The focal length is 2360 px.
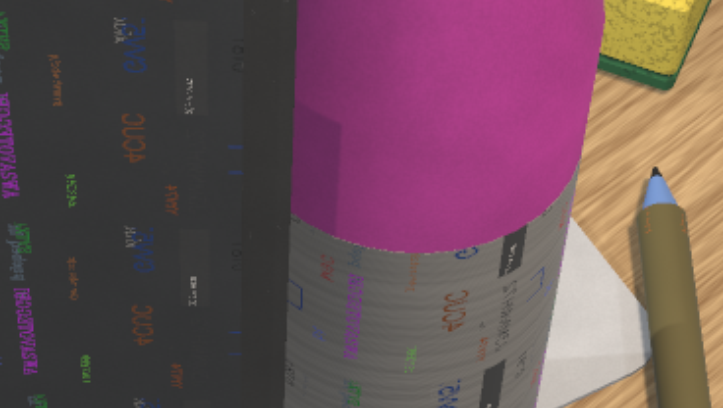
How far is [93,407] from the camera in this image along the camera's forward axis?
488 millimetres

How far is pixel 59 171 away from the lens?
16.94 inches

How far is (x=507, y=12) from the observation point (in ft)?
1.492

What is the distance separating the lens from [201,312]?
463 mm

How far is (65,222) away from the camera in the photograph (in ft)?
1.449
